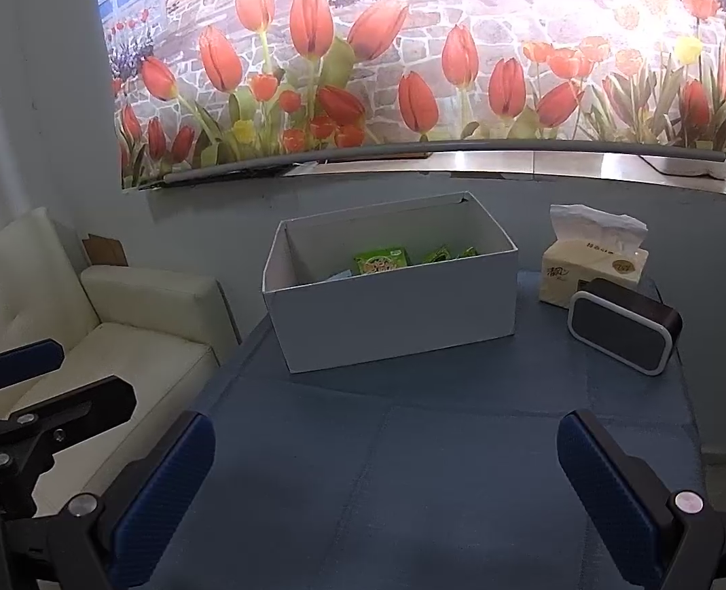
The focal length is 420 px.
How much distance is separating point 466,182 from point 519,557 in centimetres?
57.5

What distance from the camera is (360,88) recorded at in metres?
0.627

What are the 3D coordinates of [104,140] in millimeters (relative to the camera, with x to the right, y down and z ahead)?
(-734, -432, 959)

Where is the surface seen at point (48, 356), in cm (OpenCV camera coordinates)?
(-18.7, 3.6, 19.4)

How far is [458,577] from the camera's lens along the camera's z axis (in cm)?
26.8

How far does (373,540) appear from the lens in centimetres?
31.0

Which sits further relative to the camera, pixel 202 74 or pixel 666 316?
pixel 202 74

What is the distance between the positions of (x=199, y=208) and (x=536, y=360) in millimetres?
825

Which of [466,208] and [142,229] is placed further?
[142,229]

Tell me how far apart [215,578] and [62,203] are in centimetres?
142.6

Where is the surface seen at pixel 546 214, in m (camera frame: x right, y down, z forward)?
(0.308, -0.136, 0.648)

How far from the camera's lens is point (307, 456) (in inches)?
15.67

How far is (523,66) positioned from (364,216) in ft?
1.121

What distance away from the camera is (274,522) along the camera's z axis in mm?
336

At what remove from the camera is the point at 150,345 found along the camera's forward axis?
41.81 inches

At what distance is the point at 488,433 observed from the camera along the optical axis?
38.5 centimetres

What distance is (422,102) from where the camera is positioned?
2.011ft

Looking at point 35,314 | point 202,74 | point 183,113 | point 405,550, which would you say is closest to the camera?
point 405,550

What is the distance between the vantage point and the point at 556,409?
0.389 m

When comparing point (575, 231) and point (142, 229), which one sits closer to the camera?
point (575, 231)

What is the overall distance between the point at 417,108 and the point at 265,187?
372mm

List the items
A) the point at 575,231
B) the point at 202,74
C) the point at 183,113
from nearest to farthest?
the point at 575,231 → the point at 202,74 → the point at 183,113

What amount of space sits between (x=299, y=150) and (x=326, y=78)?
0.144m
